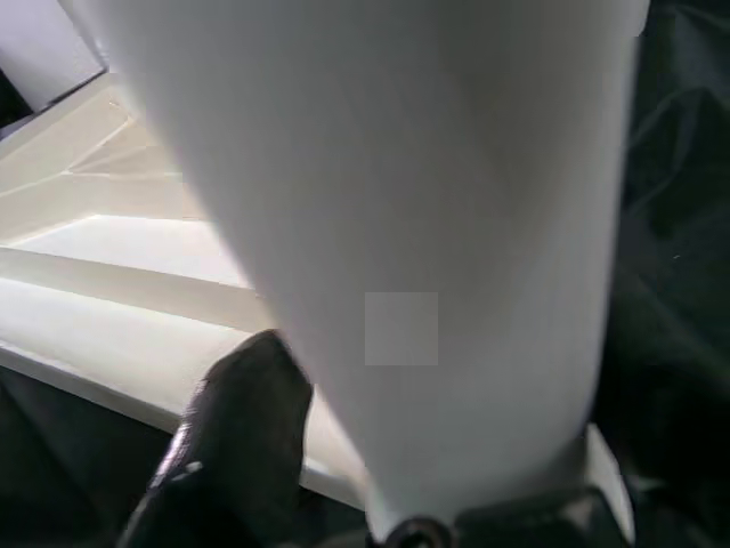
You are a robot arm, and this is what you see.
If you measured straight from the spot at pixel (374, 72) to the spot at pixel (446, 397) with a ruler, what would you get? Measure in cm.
3.8 centimetres.
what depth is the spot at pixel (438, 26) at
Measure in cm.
4.4 centimetres.
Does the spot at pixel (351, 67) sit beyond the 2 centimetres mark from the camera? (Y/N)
Y.
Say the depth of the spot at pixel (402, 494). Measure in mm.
67 millimetres.
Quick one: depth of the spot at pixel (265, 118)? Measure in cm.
5.1 centimetres.
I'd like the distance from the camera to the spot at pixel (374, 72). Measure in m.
0.046 metres.
